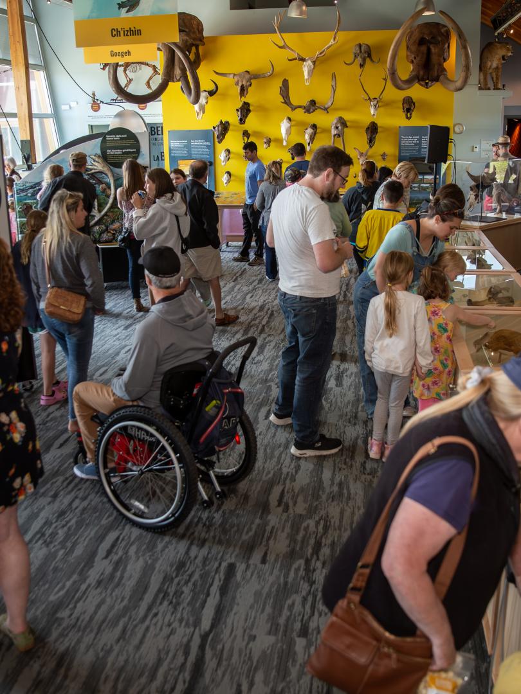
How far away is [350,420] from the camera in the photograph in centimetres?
415

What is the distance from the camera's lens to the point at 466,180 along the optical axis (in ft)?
32.6

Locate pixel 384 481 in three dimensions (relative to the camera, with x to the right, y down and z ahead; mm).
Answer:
(272, 294, 1348)

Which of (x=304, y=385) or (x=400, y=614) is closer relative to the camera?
(x=400, y=614)

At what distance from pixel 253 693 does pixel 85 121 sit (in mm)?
14617

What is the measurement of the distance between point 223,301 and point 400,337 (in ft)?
14.1

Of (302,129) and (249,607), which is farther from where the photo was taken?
(302,129)

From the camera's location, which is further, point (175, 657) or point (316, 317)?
point (316, 317)

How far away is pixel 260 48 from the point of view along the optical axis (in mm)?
10234

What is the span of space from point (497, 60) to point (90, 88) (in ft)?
29.1

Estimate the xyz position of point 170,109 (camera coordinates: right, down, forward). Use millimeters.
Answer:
(-1585, -4168, 10820)

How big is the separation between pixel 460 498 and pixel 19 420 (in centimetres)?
151

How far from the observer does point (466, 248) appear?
5391mm

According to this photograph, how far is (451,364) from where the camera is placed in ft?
11.0

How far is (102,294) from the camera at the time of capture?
3742mm

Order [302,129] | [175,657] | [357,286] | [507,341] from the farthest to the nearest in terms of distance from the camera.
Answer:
[302,129] > [357,286] > [507,341] > [175,657]

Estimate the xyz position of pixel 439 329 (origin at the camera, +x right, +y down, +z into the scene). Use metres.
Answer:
(0.96, -0.10, 3.32)

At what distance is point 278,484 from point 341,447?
1.85ft

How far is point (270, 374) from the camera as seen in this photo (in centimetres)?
497

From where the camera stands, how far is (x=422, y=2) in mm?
8055

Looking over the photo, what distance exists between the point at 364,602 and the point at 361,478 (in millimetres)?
2088

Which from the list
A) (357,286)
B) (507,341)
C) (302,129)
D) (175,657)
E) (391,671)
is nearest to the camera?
(391,671)

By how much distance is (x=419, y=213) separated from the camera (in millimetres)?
4586
